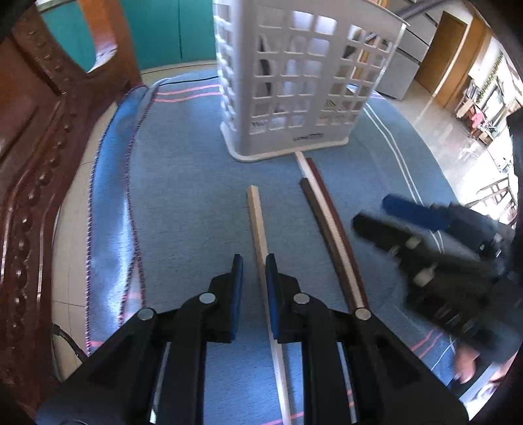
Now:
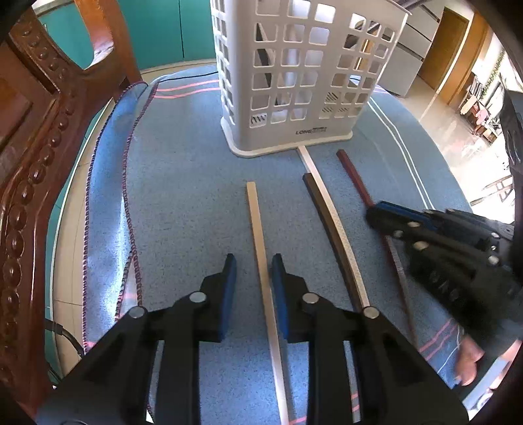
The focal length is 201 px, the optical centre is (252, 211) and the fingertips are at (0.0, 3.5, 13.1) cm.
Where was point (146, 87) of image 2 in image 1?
[147, 91]
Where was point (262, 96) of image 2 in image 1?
[263, 104]
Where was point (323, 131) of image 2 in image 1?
[320, 137]
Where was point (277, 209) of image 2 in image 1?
[275, 213]
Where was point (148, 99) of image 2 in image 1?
[150, 102]
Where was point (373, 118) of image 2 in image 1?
[368, 125]
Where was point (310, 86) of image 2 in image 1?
[309, 94]
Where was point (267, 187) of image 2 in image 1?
[266, 191]
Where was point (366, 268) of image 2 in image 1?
[360, 270]
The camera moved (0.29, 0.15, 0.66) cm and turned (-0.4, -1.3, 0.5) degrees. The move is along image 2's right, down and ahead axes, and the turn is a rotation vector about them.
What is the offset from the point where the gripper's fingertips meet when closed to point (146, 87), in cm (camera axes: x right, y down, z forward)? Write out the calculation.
In image 1: (147, 91)
Lens distortion: too large to triangulate
Depth by eye ≈ 18.6 cm
Right of the camera ≈ -13.0 cm
Down from the camera ≈ -15.1 cm
Offset = (right, down, depth) - fingertips = (-13.0, -15.1, 18.6) - (0.0, 3.5, 13.1) = (-13.0, -18.6, 5.5) cm
Between the fingers? no
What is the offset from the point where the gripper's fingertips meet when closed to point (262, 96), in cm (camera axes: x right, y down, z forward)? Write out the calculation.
In image 1: (263, 104)
Lens distortion: too large to triangulate
Depth by eye ≈ 11.9 cm
Right of the camera ≈ 0.7 cm
Down from the camera ≈ -7.7 cm
Offset = (right, down, depth) - fingertips = (0.7, -7.7, 11.9) - (0.0, 3.5, 13.1) = (0.7, -11.2, -1.2) cm
Between the fingers? no
